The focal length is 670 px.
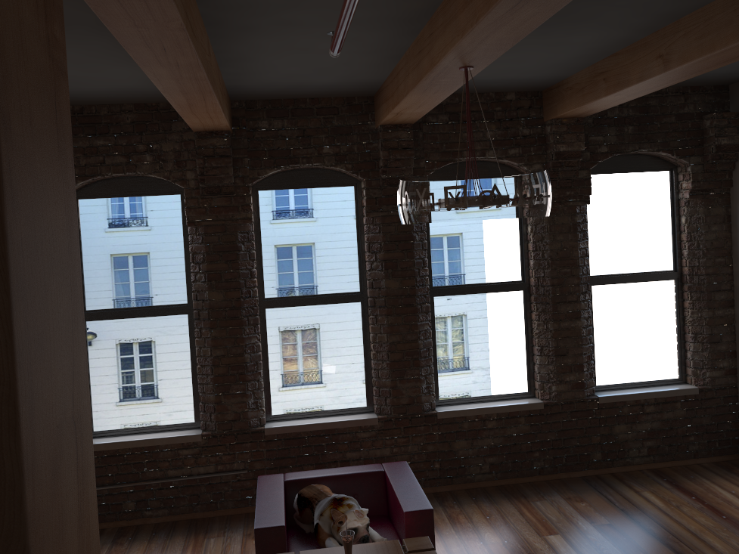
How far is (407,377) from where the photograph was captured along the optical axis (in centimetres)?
576

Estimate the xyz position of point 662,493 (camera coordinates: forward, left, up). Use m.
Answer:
(5.57, -2.39, -1.76)

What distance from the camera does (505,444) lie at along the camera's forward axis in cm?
593

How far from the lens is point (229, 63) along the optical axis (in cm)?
416

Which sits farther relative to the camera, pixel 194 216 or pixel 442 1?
pixel 194 216

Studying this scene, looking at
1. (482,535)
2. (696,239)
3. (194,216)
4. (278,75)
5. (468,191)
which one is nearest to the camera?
(468,191)

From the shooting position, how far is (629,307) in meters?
6.18

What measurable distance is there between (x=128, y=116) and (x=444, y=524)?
4.02 m

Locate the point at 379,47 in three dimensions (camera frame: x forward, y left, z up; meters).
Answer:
(4.00, -0.06, 1.39)

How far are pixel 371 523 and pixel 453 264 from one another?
2361 mm

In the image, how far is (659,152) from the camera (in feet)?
19.4

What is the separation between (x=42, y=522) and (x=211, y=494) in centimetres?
508

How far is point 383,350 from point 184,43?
350 cm

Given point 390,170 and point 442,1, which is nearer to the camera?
point 442,1

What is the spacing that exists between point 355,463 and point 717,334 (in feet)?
11.3

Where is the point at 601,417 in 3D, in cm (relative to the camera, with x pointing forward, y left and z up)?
(604, -206, -125)

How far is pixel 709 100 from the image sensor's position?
19.4ft

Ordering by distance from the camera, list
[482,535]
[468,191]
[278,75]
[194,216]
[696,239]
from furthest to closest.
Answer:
[696,239] → [194,216] → [482,535] → [278,75] → [468,191]

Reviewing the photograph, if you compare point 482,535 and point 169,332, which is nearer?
point 482,535

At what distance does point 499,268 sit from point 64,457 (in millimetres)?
5341

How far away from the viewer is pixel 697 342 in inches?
243

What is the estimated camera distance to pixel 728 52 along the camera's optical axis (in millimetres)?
3499

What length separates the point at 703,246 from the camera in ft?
19.9
